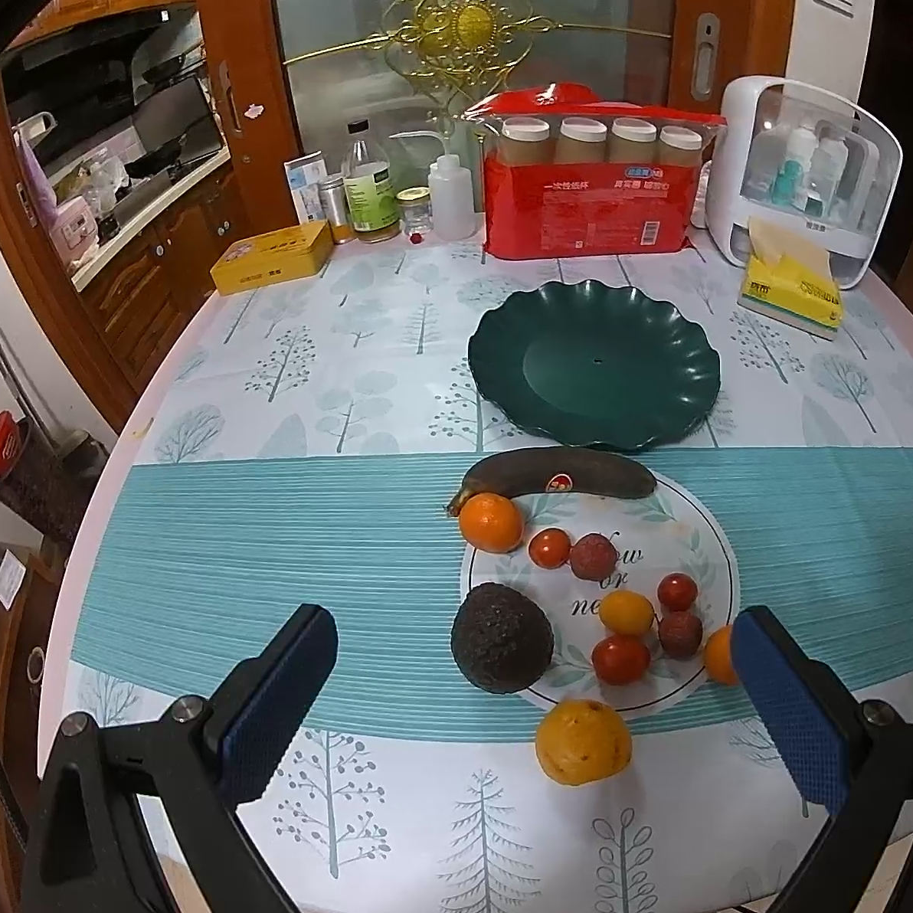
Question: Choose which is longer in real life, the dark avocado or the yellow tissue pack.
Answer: the yellow tissue pack

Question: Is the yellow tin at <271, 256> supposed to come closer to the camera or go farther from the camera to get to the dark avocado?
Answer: closer

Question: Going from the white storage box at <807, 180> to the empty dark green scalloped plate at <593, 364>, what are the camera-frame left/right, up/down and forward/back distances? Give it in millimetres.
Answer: 340 millimeters left; 318 millimeters down; 43 millimeters back

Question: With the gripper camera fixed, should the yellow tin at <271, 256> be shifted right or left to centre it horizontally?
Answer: right

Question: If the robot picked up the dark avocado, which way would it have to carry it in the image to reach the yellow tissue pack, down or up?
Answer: up

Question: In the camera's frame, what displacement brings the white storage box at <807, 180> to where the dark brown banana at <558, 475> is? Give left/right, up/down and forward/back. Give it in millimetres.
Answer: 381 millimeters left; 427 millimeters down; 143 millimeters back

